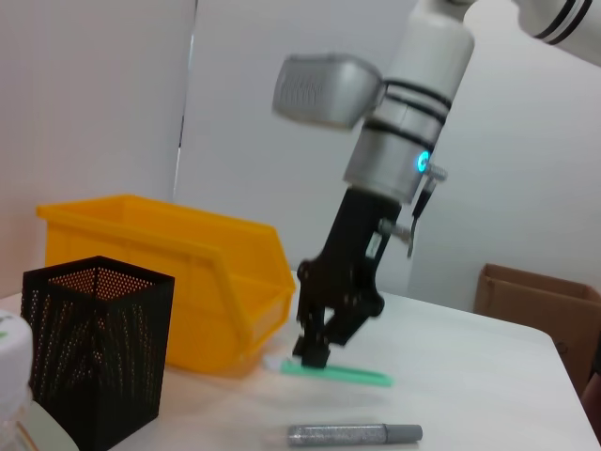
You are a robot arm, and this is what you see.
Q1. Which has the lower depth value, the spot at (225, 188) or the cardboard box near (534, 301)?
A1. the spot at (225, 188)

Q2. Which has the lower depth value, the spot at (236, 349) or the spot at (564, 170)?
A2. the spot at (236, 349)

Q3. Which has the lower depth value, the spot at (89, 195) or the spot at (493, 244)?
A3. the spot at (89, 195)

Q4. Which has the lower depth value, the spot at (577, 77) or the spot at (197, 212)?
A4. the spot at (197, 212)

